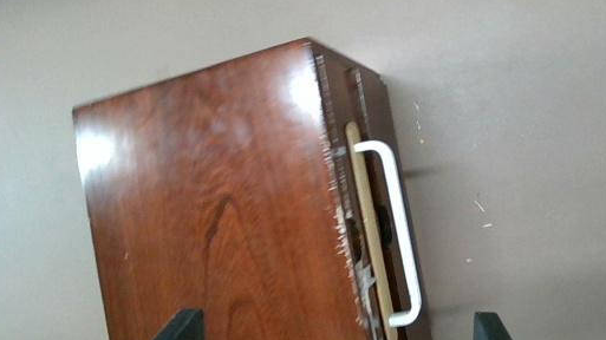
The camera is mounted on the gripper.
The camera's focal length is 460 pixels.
lateral move to align with the white handle at column 403, row 318: right by 0.040 m
the white handle at column 403, row 318 along-axis distance ahead of gripper: 0.228 m
